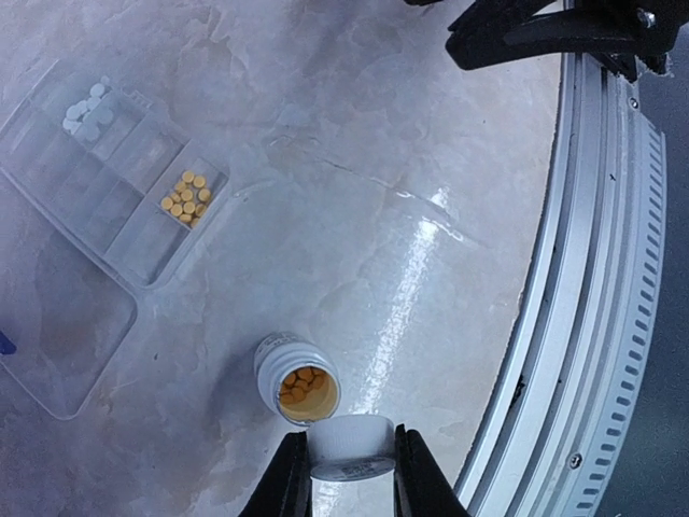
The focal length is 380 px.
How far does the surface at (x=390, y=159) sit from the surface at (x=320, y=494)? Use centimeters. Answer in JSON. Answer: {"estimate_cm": 16.6}
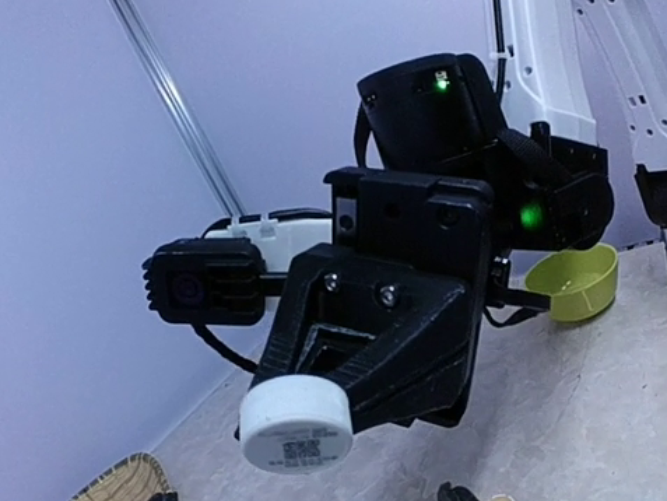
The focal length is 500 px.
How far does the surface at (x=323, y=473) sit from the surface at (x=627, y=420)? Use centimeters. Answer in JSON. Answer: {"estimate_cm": 29.6}
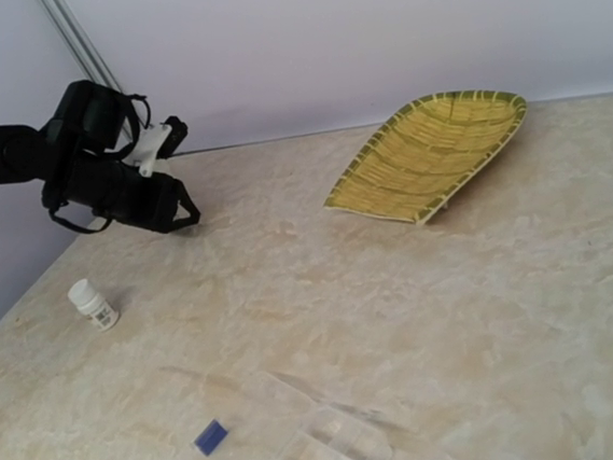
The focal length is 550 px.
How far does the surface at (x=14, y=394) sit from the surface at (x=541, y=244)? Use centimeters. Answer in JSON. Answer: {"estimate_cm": 58.3}
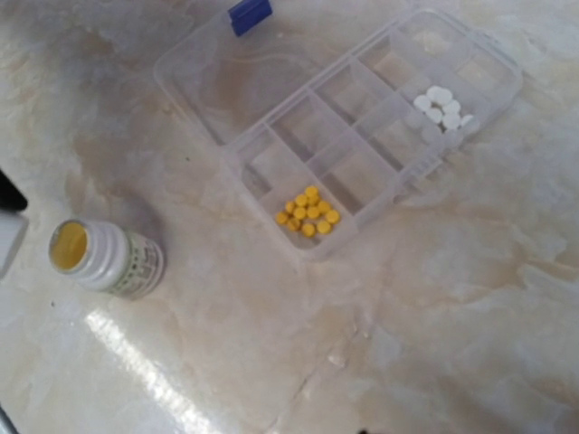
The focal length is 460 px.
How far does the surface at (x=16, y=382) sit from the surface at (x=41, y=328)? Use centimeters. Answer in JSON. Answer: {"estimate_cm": 3.1}
